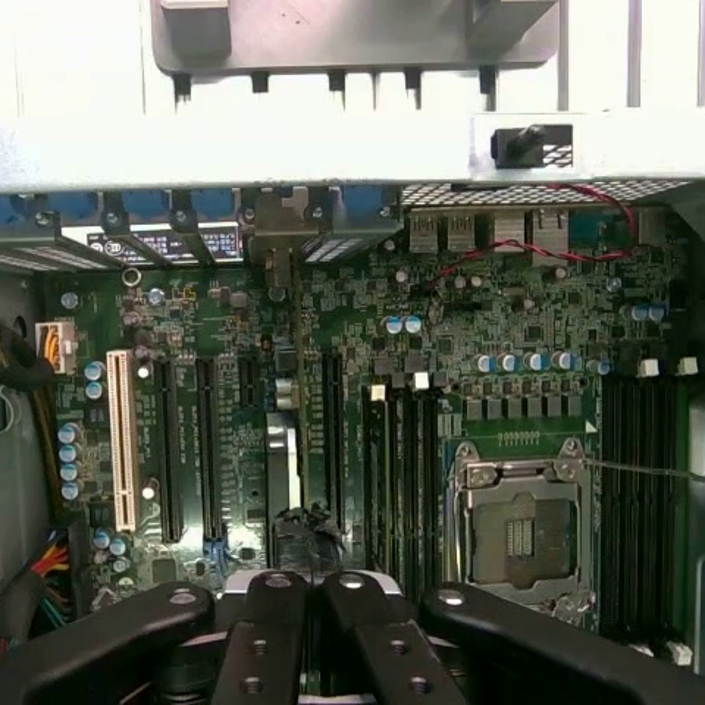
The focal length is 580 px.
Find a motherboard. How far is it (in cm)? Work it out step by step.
Pixel: (392, 414)
Endpoints: (58, 419), (607, 419)
Span in the image = 607 - 58 = 549 px
Actual span ≈ 27.7 cm
Distance = focal length · actual span / span in the image = 580 · 27.7 / 549 = 29.3 cm
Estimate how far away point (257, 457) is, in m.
0.288
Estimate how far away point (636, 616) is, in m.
0.300
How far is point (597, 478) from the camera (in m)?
0.297
